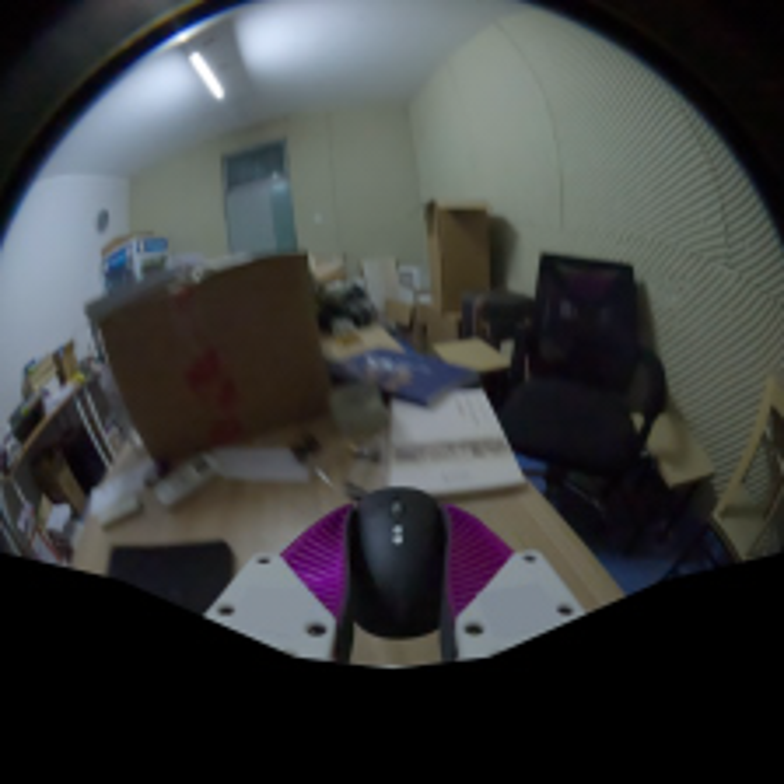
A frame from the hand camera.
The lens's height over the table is 0.293 m.
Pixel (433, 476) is 0.019 m above the table.
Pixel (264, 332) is 0.185 m above the table.
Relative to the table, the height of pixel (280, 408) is 0.041 m.
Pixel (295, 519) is 0.000 m above the table.
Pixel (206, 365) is 0.159 m above the table.
